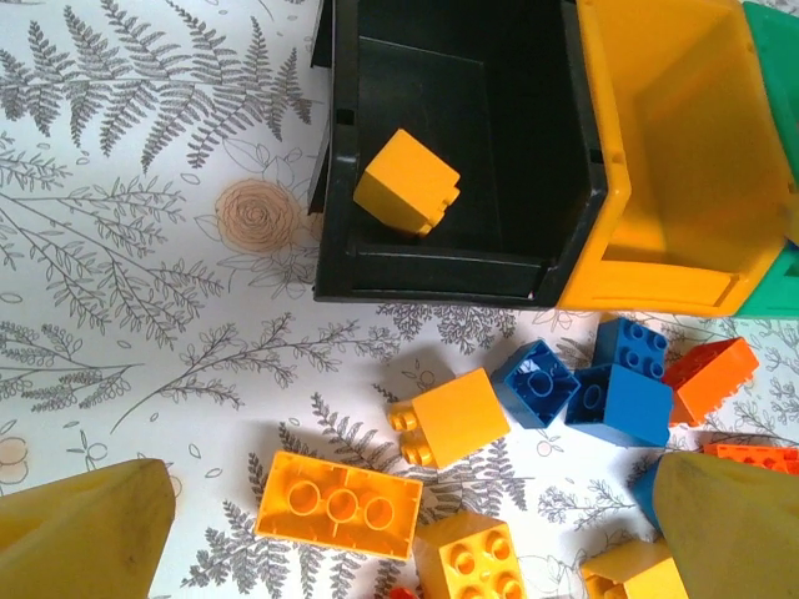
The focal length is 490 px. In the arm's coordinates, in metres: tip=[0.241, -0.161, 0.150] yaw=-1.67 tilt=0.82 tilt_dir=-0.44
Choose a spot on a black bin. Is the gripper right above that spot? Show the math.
Black bin: pixel (450, 268)
Spot straight below the gripper: (316, 467)
Gap right in the image ≈ 0.052 m
Gap up in the image ≈ 0.084 m
Image right, in the arm's axes = (cos(yaw), sin(yaw)) = (cos(-1.67), sin(-1.67)) = (-0.099, -0.995)
Image up, in the arm's axes = (-sin(yaw), cos(yaw)) = (0.995, -0.099)
Move = gap right × image right + gap up × image up = 0.052 × (-0.099, -0.995) + 0.084 × (0.995, -0.099) = (0.078, -0.060) m
Goal = tip + move = (0.241, -0.161) + (0.078, -0.060) = (0.319, -0.221) m
Distance to move = √(0.078² + (-0.060)²) = 0.098 m
Lined up (within 0.02 m)? 0.098 ≥ 0.02, so no
